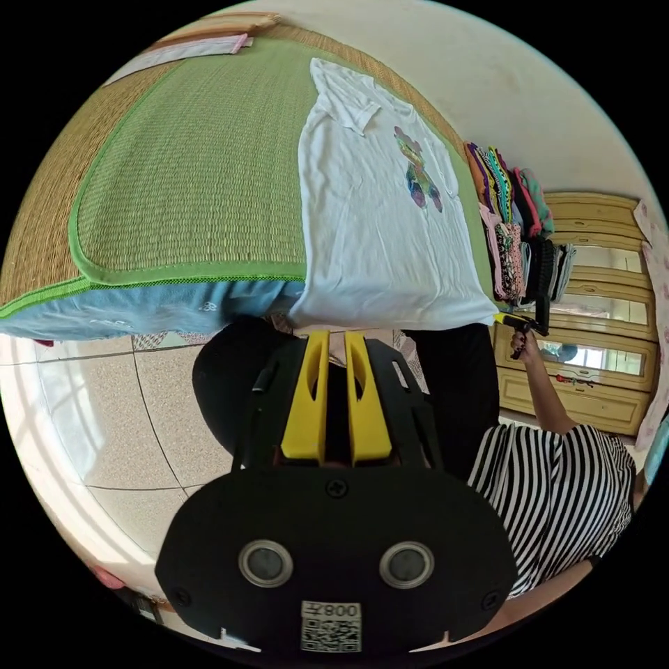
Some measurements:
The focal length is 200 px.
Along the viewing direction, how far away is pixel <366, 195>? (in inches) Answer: 10.9
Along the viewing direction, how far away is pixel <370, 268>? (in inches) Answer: 11.1
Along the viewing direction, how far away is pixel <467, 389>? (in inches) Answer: 17.8
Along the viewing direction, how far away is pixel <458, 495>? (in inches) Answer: 1.6
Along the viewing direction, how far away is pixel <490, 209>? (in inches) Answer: 27.9
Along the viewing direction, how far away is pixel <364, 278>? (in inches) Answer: 10.9
